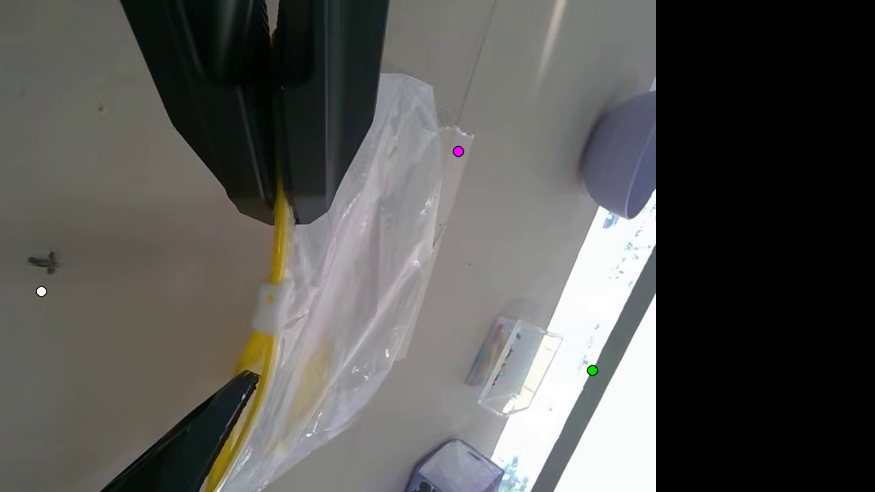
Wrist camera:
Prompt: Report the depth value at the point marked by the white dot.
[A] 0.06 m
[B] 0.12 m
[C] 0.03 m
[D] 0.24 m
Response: [B] 0.12 m

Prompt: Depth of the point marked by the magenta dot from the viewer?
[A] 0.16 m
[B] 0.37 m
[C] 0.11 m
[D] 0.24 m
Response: [D] 0.24 m

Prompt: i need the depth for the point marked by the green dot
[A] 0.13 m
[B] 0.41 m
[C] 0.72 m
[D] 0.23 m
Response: [C] 0.72 m

